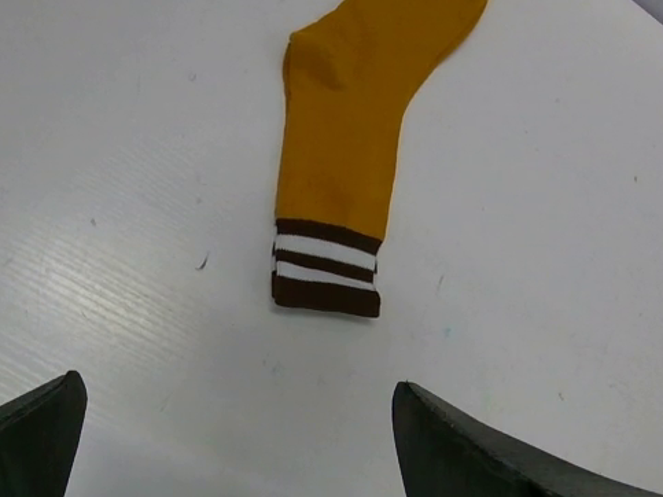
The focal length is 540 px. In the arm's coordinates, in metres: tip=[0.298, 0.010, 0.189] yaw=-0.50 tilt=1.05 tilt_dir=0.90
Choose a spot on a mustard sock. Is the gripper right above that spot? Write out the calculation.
Mustard sock: at (353, 69)
Spot straight below the gripper: (165, 398)
Gap right in the image: about 0.118 m
Gap up in the image: about 0.225 m
Image right, in the arm's axes = (cos(yaw), sin(yaw)) = (cos(-0.50), sin(-0.50)) = (0.878, -0.479)
Image up, in the arm's axes = (-sin(yaw), cos(yaw)) = (0.479, 0.878)
Move = gap right * image right + gap up * image up = 0.118 * (0.878, -0.479) + 0.225 * (0.479, 0.878) = (0.211, 0.141) m
Goal = tip + move = (0.298, 0.010) + (0.211, 0.141) = (0.509, 0.151) m
Length of the move = sqrt(0.211^2 + 0.141^2) = 0.254 m
Lined up (within 0.02 m)? 0.254 >= 0.02, so no
